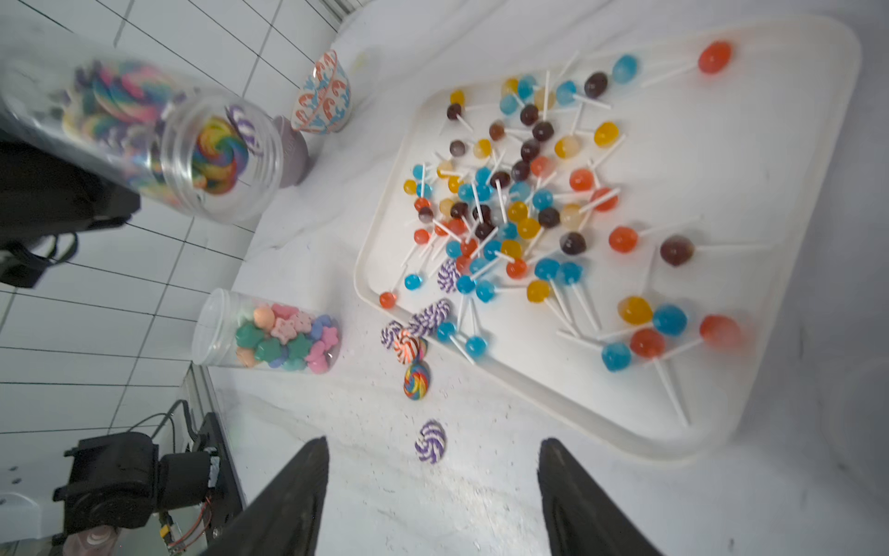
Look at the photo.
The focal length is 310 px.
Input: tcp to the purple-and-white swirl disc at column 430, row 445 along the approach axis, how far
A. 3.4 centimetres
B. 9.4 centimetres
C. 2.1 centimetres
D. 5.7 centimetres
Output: B.
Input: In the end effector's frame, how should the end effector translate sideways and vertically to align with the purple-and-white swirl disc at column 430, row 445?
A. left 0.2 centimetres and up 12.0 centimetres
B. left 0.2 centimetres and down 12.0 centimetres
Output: B.
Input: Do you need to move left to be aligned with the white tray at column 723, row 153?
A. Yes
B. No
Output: B.
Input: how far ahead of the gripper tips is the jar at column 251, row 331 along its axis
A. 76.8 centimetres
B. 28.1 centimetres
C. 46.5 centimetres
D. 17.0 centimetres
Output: D.
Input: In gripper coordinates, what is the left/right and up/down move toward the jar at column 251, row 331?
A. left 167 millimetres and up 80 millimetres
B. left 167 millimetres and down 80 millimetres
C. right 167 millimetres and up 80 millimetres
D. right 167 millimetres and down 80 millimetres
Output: B.
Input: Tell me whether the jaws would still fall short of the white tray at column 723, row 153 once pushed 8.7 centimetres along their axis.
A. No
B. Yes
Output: B.
